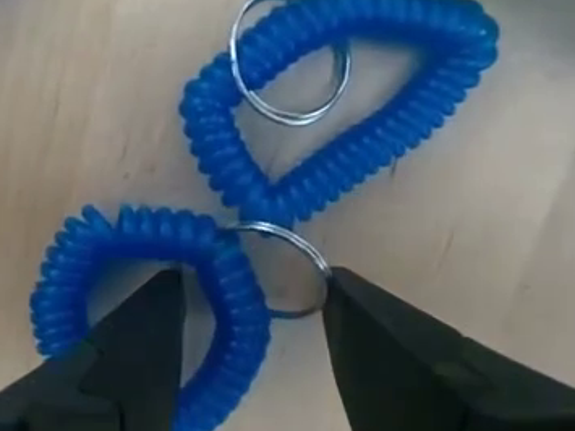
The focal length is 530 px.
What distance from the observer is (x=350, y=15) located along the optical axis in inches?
3.55

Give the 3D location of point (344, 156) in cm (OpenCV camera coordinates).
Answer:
(1.0, -1.0, 9.5)

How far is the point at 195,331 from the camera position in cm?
10.2

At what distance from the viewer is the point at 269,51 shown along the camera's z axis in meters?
0.09

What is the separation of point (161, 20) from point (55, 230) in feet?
0.14

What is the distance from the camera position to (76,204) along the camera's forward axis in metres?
0.09

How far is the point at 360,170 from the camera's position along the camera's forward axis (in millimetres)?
96

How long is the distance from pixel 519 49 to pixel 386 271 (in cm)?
4.6

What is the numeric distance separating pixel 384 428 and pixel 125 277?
0.170ft

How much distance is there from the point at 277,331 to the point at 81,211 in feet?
0.15

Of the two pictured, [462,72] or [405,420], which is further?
[462,72]

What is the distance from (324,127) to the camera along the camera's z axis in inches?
3.86

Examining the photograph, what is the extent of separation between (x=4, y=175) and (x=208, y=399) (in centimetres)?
5.6

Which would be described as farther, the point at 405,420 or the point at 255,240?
the point at 255,240

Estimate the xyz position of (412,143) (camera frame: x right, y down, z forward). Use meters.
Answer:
(0.021, -0.013, 0.097)

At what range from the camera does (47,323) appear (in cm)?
8.9

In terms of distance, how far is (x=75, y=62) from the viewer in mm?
87

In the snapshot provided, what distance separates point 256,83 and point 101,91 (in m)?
0.03

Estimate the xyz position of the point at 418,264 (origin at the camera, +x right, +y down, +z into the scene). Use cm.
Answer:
(2.5, 1.0, 10.7)

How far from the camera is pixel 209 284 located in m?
0.09
